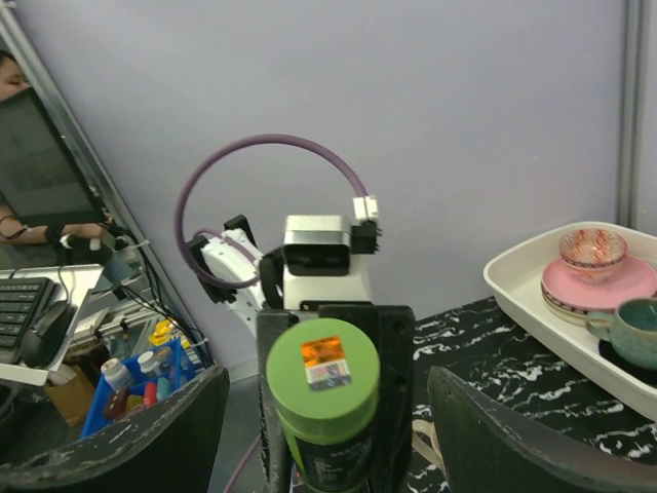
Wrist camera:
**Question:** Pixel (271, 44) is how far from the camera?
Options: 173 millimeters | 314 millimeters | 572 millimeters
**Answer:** 572 millimeters

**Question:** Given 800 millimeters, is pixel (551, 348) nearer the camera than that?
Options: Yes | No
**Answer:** Yes

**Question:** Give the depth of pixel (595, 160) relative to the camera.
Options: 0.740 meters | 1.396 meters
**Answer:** 0.740 meters

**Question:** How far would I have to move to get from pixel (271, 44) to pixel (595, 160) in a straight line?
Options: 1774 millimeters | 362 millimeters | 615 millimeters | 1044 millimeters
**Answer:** 615 millimeters

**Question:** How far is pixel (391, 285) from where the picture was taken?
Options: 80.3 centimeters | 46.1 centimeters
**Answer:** 80.3 centimeters

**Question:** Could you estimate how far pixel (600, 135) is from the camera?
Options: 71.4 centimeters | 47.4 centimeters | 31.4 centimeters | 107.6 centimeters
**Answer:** 71.4 centimeters

